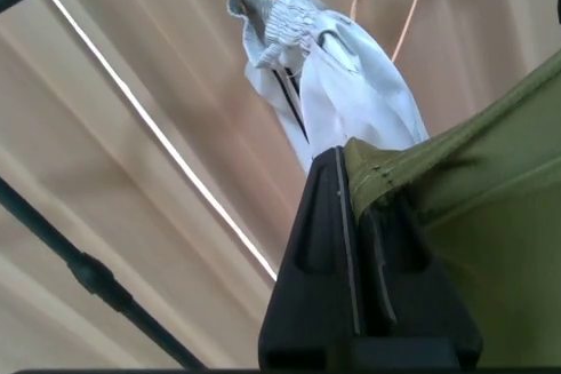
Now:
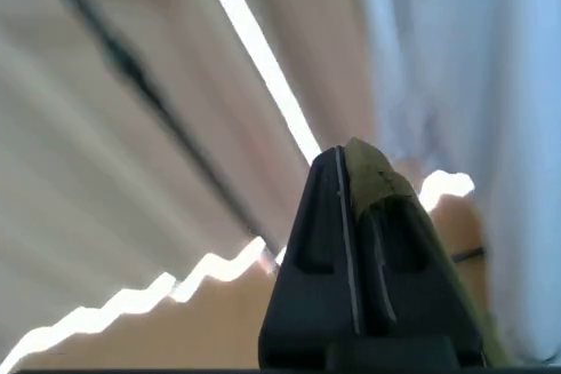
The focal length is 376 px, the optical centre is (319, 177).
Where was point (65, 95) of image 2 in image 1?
[38, 282]
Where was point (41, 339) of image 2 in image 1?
out of view
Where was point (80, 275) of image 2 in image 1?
out of view
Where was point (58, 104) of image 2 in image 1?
[31, 291]
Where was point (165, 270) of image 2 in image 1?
out of view
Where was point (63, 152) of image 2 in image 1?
[34, 337]
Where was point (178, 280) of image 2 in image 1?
out of view
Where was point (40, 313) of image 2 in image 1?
out of view
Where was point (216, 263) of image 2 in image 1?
out of view
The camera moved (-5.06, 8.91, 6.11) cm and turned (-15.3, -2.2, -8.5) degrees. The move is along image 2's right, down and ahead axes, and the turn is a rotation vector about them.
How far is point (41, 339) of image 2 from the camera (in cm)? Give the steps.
In image 1: out of view, so can't triangulate
Depth by eye ≈ 141.0 cm
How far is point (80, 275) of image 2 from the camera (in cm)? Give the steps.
In image 1: out of view, so can't triangulate
Depth by eye ≈ 120.2 cm
